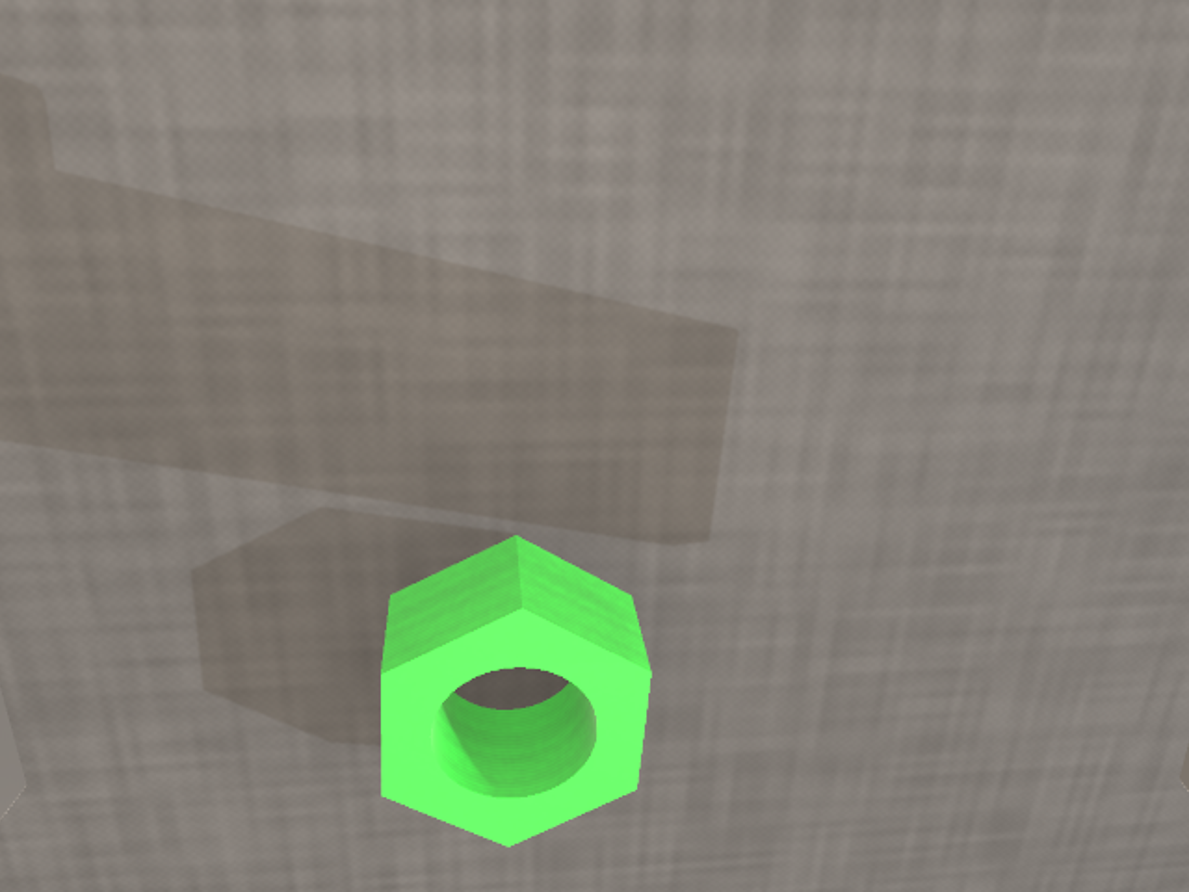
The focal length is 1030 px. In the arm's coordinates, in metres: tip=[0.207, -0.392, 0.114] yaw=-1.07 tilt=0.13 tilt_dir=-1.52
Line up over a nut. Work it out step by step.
Nut: at (522, 747)
Spot straight below the gripper: (577, 534)
Gap right in the picture ≈ -0.007 m
Gap up in the picture ≈ -0.023 m
Picture right, in the arm's axes = (cos(yaw), sin(yaw)) = (cos(-1.07), sin(-1.07)) = (0.480, -0.877)
Picture up, in the arm's axes = (-sin(yaw), cos(yaw)) = (0.877, 0.480)
Move = gap right * picture right + gap up * picture up = -0.007 * (0.480, -0.877) + (-0.023) * (0.877, 0.480) = (-0.024, -0.005) m
Goal = tip + move = (0.207, -0.392) + (-0.024, -0.005) = (0.183, -0.397) m
Distance to move = sqrt((-0.024)^2 + (-0.005)^2) = 0.025 m
Lined up to begin with (within 0.02 m)? 0.025 >= 0.02, so no
